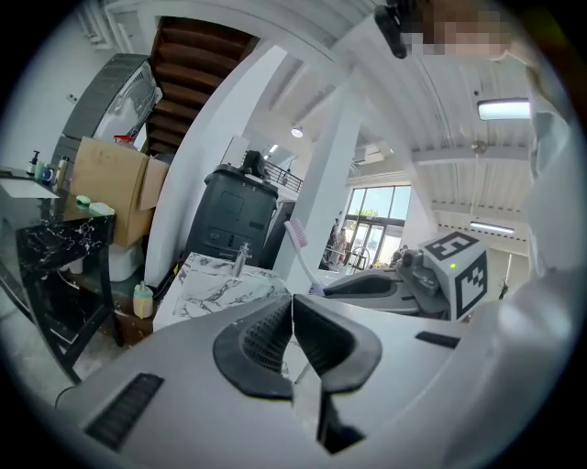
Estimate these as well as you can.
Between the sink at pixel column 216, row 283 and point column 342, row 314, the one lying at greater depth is the sink at pixel column 216, row 283.
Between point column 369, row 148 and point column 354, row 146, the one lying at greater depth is point column 369, row 148.
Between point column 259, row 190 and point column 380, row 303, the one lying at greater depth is point column 259, row 190.
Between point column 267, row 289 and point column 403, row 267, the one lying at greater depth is point column 267, row 289.
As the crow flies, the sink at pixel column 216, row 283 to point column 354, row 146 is 1.250 m.
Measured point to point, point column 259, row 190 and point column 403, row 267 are 0.973 m apart.
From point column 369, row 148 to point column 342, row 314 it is 6.625 m.
